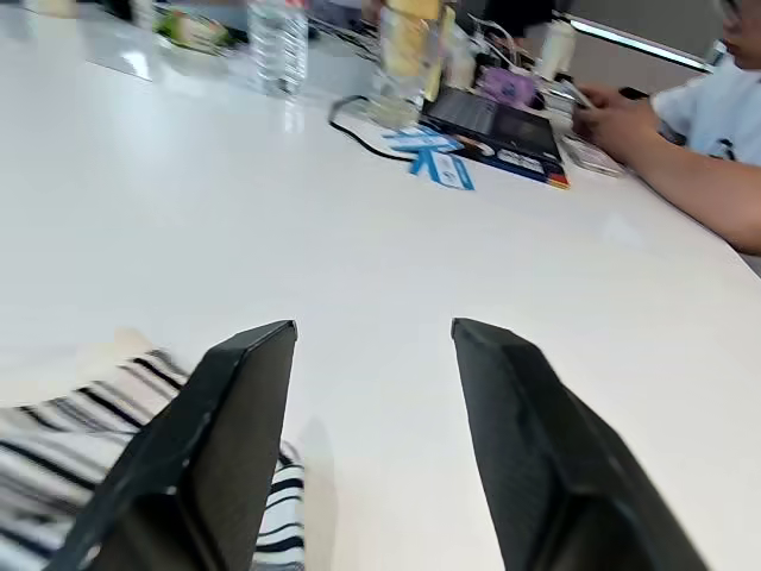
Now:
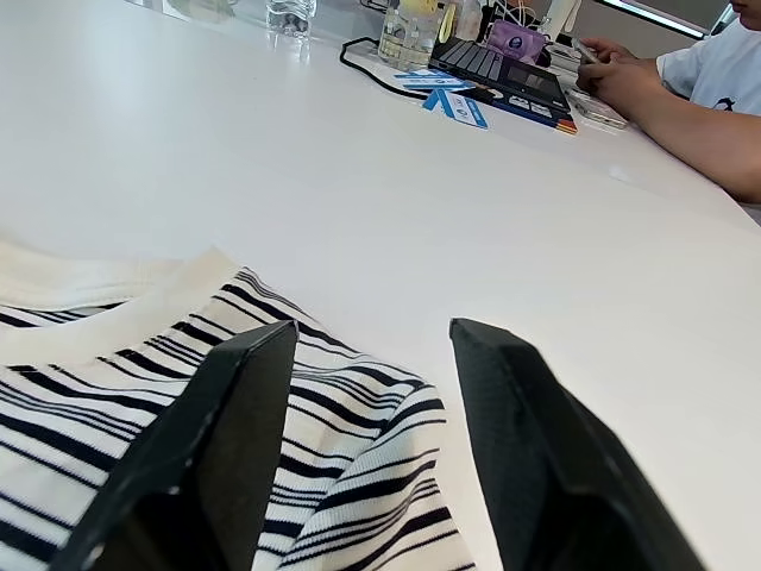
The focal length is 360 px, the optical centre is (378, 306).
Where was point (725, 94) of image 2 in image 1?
[724, 135]
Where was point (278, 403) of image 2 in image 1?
on the gripper
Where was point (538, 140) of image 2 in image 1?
[528, 199]
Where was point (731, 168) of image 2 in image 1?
[733, 220]
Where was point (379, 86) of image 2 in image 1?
[367, 150]
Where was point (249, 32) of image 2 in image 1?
[238, 98]
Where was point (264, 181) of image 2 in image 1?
[229, 279]
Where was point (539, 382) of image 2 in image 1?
on the gripper
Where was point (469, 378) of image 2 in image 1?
on the gripper
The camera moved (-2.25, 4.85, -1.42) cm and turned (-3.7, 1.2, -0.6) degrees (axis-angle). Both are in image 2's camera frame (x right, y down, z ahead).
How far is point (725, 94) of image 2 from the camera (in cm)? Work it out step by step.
Match in image 1: (724, 135)
Lens distortion: too large to triangulate
Estimated depth: about 58.5 cm
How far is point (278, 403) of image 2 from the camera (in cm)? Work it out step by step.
Match in image 1: it moves with the camera, so can't triangulate
Estimated depth: about 8.8 cm
